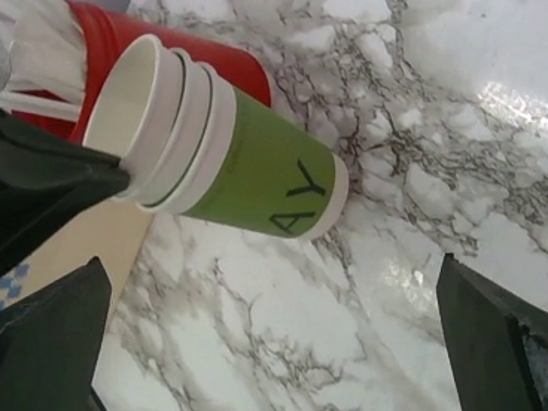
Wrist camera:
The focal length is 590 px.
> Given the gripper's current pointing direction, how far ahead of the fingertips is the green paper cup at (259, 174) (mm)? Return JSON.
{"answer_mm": 136}
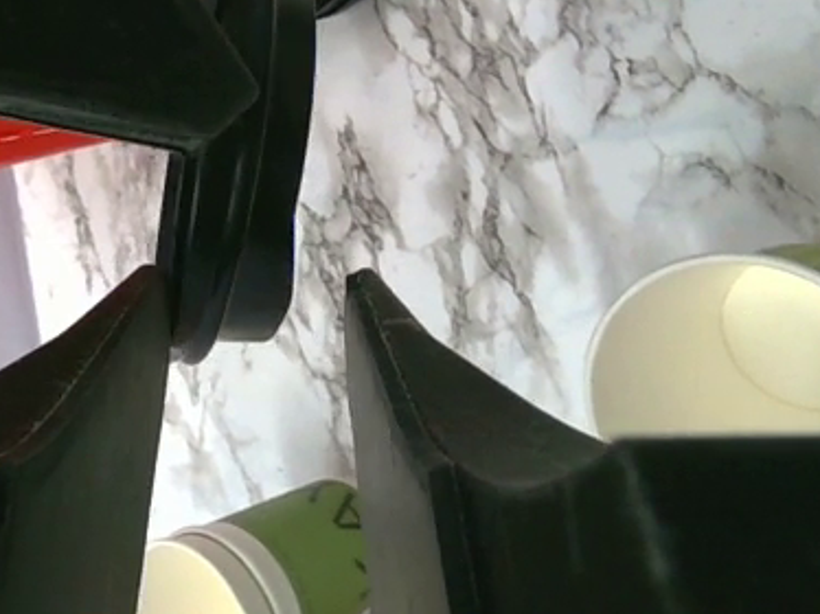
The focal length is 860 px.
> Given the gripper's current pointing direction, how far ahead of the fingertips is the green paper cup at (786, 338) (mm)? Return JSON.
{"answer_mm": 82}
